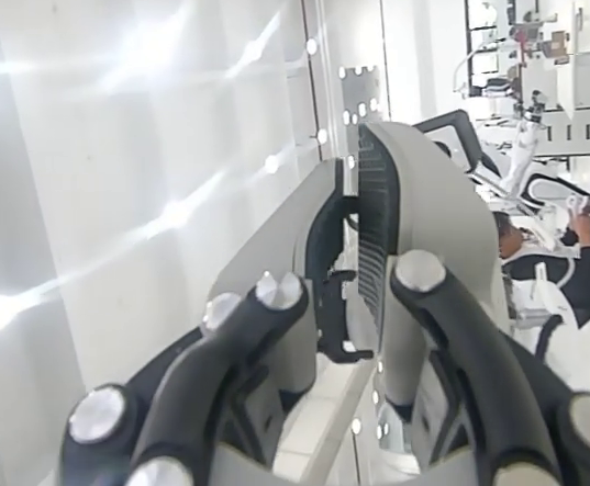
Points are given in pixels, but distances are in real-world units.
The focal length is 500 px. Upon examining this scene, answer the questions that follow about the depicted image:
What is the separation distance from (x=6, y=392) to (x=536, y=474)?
525.0 cm

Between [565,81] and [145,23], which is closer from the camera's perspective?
[565,81]

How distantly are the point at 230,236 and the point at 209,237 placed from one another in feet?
0.959

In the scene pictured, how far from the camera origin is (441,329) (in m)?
0.078

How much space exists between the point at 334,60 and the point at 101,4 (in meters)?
4.105

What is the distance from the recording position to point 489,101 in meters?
6.417

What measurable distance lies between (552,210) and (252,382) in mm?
3166

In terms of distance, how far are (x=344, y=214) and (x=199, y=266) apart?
5851 mm

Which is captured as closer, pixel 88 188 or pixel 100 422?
pixel 100 422

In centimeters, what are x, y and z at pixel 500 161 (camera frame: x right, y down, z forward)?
(122.7, -49.3, 276.0)

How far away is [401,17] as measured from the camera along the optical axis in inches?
281.71

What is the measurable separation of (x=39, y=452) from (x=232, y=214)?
2.877 metres

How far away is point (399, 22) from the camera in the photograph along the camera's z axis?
7.198m

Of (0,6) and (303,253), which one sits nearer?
(303,253)

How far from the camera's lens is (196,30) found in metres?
5.725

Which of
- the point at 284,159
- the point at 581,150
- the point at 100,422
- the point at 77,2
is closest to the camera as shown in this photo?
the point at 100,422

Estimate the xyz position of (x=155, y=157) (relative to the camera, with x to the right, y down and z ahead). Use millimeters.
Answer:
(-1478, -976, 5382)

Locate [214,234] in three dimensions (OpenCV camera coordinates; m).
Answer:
(-0.915, -0.172, 6.023)

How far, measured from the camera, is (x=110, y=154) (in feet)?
16.346

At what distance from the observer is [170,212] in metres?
5.568

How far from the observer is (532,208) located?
2.900 meters

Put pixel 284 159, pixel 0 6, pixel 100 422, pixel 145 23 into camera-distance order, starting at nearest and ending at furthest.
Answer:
pixel 100 422, pixel 0 6, pixel 145 23, pixel 284 159

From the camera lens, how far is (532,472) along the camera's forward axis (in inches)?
2.51
